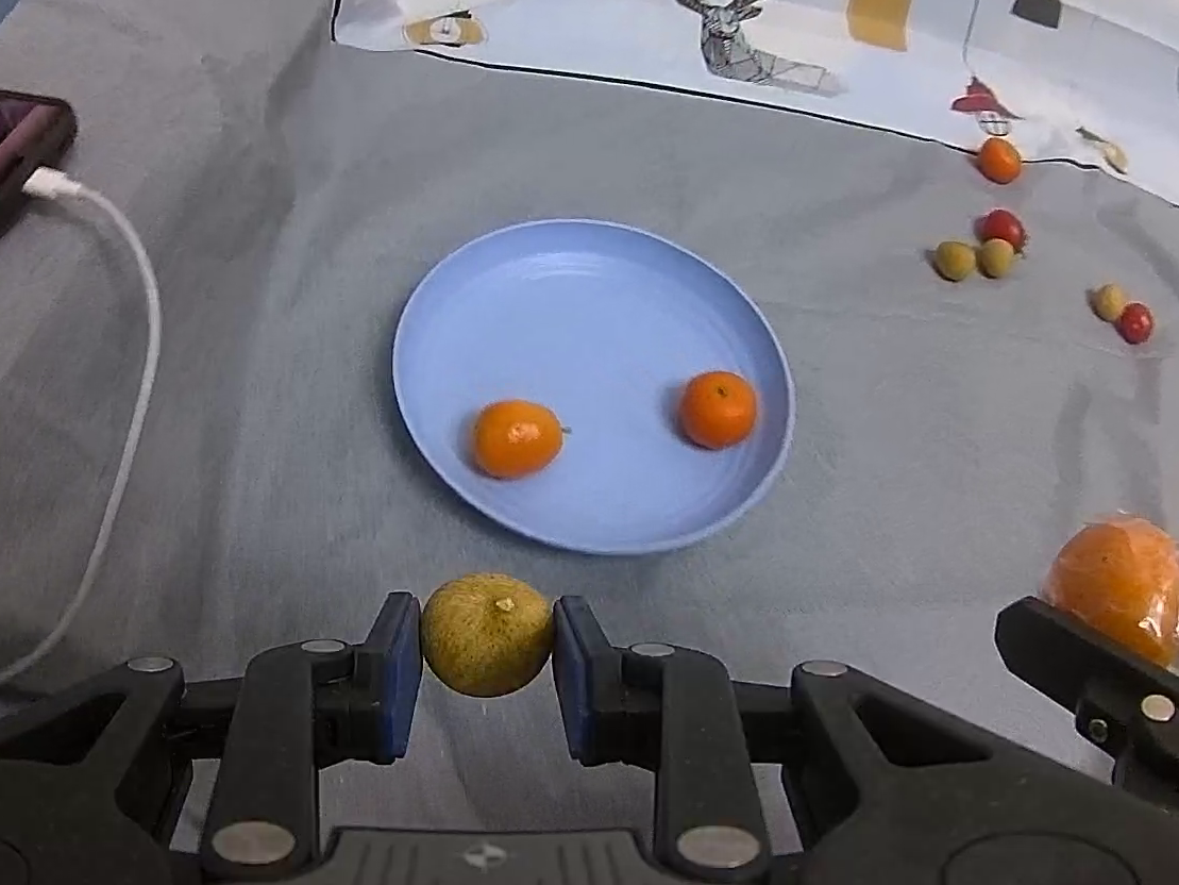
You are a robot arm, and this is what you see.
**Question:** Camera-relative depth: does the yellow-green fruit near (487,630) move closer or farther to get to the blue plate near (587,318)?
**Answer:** Farther.

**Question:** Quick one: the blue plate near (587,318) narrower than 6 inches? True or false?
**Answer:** False.

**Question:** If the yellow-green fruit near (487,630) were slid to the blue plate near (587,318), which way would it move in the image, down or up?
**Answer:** Up.

